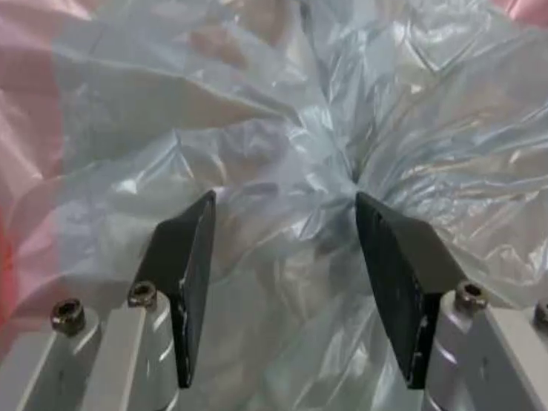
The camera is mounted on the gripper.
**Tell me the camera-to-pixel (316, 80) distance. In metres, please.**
Around 0.158 m.

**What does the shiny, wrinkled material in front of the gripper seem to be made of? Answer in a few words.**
Thin, clear plastic

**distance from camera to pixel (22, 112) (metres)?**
Around 0.137 m.

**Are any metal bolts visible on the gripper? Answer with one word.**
Yes

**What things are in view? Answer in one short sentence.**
A crinkled, see-through bag with pinkish-red areas at its edges and two dark gripper fingers on silvery mounts are in view.

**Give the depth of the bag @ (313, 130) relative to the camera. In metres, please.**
Around 0.150 m.

